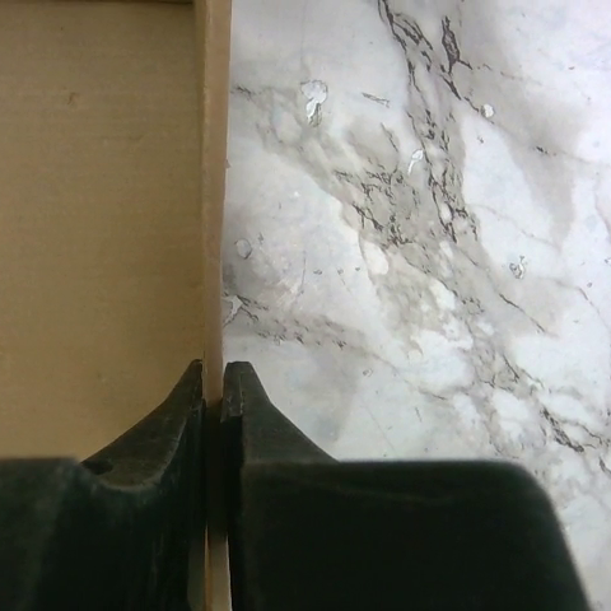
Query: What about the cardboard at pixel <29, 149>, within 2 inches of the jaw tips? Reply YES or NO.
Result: NO
